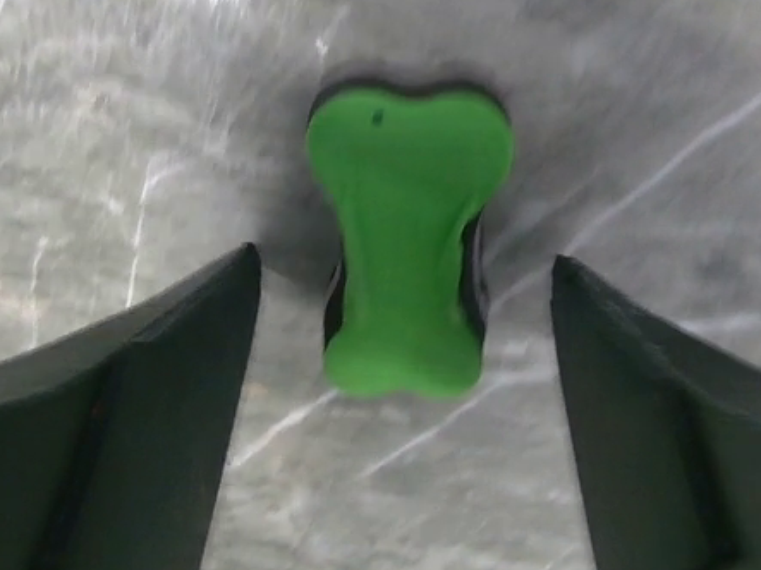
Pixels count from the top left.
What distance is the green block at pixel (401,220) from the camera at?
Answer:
Approx. 4.9in.
